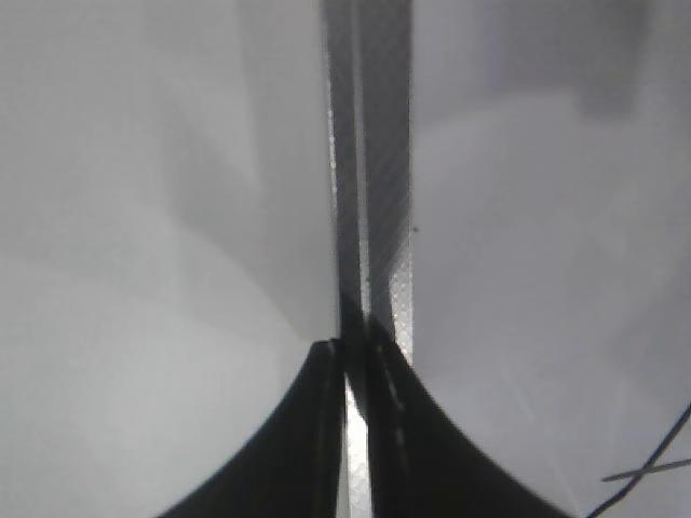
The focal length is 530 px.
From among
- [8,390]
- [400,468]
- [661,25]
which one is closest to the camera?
[400,468]

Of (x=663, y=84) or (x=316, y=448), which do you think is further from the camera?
(x=663, y=84)

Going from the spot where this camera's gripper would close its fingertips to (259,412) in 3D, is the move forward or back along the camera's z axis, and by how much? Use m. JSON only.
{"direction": "forward", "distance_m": 0.033}

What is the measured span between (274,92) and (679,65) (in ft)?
0.289

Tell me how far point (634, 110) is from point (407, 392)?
0.270 ft

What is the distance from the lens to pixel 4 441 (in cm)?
15.8

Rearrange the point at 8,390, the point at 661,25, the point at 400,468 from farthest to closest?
the point at 8,390 > the point at 661,25 > the point at 400,468

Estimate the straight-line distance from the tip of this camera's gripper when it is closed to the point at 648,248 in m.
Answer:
0.078

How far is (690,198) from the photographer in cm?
12.7

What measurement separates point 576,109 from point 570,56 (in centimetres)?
1.3

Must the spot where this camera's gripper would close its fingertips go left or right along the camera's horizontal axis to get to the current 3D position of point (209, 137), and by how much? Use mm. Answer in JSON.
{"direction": "left", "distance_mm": 35}

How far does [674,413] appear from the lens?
149mm

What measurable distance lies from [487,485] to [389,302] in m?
0.054

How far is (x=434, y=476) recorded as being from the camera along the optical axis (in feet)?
0.228

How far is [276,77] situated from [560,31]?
62 millimetres

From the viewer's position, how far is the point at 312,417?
0.279 ft

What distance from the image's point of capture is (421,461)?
7.3 centimetres

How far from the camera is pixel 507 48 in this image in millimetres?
111

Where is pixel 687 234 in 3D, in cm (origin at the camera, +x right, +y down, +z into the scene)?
(8.3, -0.2, 13.0)

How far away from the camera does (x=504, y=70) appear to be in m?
0.113

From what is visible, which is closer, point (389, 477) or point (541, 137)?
point (389, 477)

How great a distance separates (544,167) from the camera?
0.404ft

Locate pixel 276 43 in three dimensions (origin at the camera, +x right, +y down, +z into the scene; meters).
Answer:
(-0.016, -0.045, 0.121)

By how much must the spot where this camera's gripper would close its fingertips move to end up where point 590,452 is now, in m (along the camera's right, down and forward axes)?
(0.067, 0.028, 0.032)

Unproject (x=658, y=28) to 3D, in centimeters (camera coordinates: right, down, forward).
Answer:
(6.5, -4.4, 11.1)
